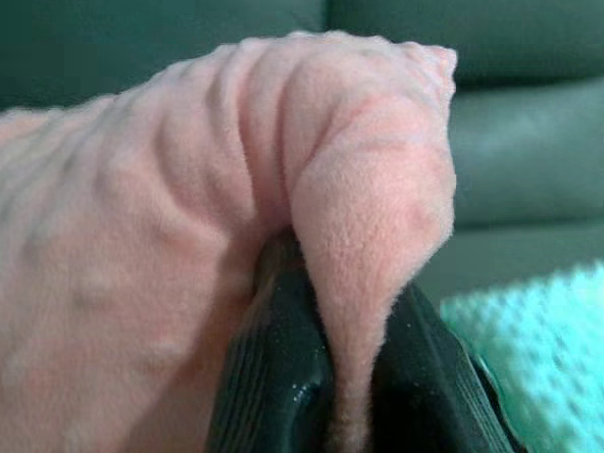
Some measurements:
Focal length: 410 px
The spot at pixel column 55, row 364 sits 8.4 centimeters from the camera.
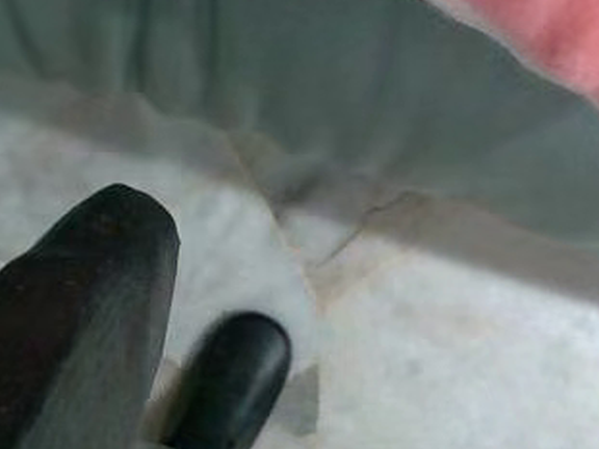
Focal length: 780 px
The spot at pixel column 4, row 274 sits 8.0 centimeters from the camera.
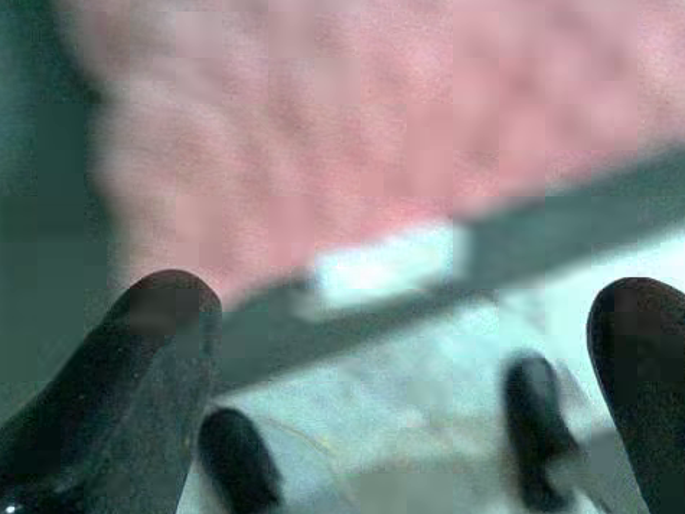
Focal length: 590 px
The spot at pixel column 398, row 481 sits 66.6 centimeters from the camera.
